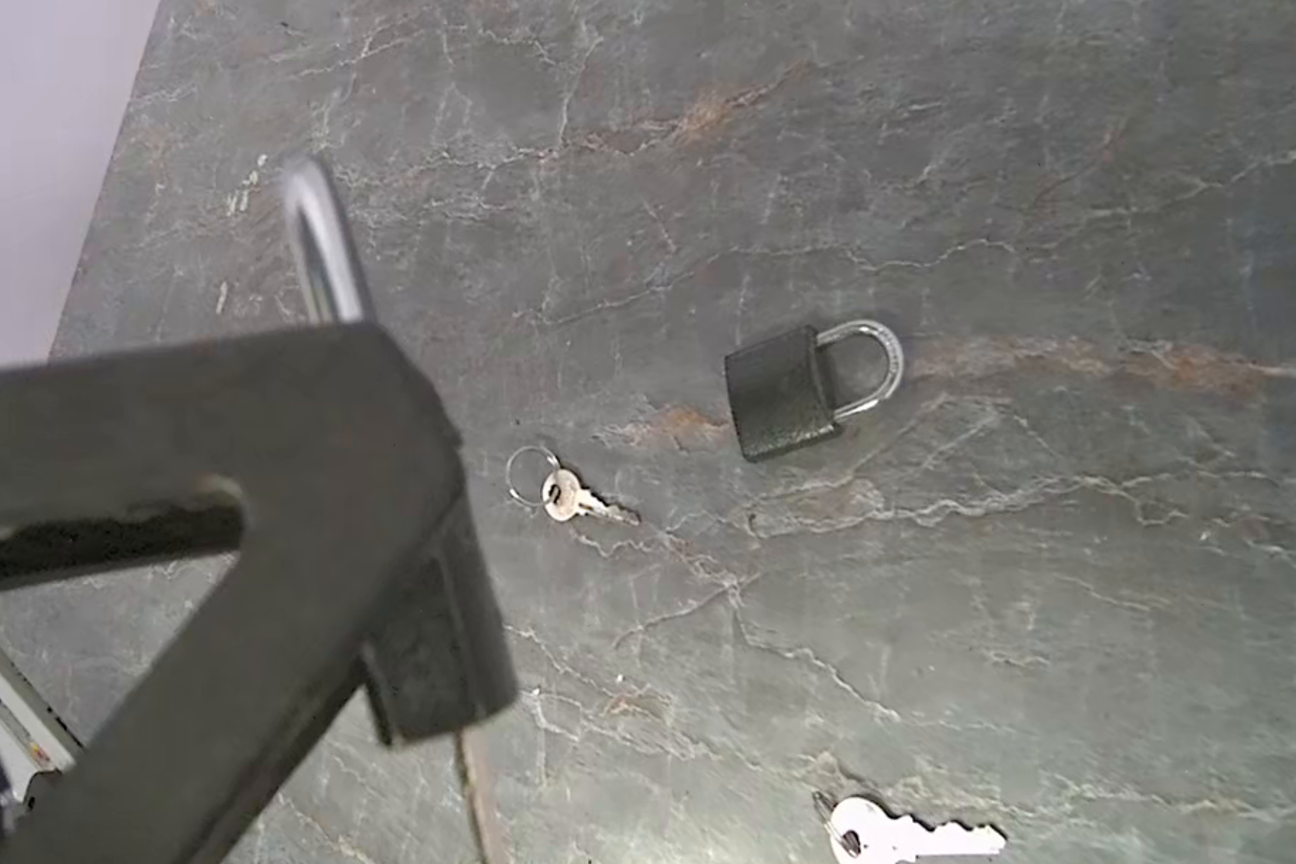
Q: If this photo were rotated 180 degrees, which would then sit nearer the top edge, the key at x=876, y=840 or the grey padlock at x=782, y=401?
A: the key
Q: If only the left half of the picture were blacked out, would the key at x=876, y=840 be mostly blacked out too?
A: no
